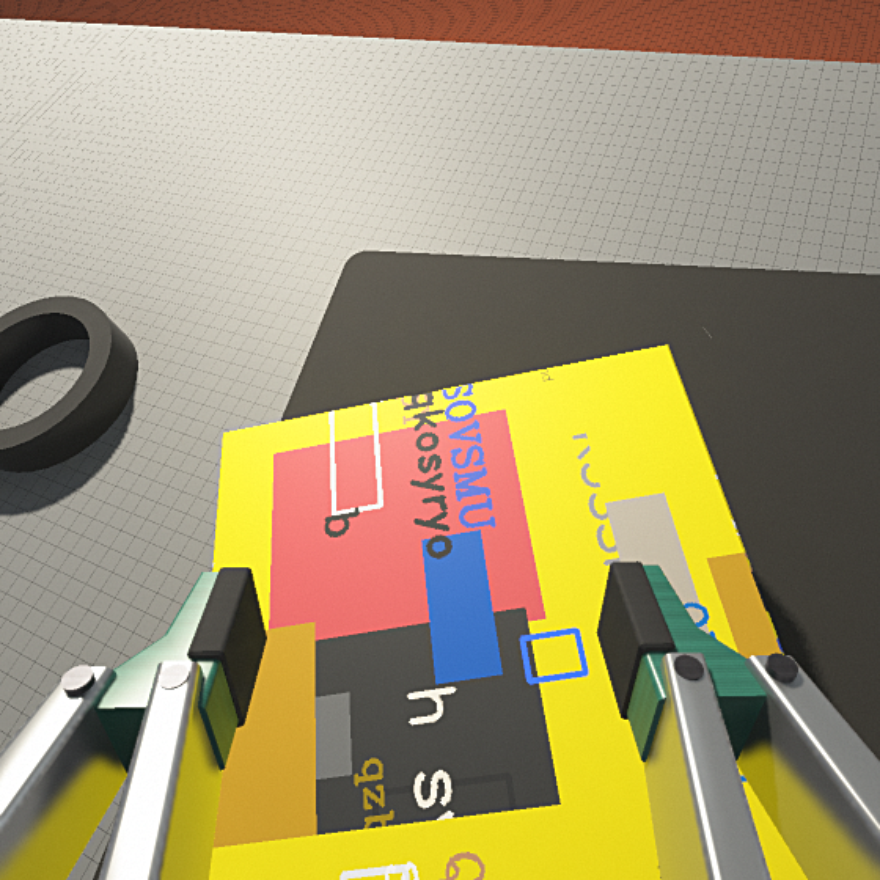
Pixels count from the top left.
Is the gripper to the left of the roll of tape located at (87, 396) in the image? True or false? -> false
Pixel (95, 278) sits on which side of the fingers, left or right? -> left
Which way should the end effector shift to line up with pixel (646, 71), left or right? -> right
For the fingertips, which is closer: the box located at (467, 626) or pixel (58, 585)? -> the box located at (467, 626)
find the forward offset of pixel (95, 278) from the fingertips along the approach axis
Measure in inches. -> 12.0 inches
please estimate depth for the roll of tape located at (87, 396)
Measure in inches. -> 12.5 inches
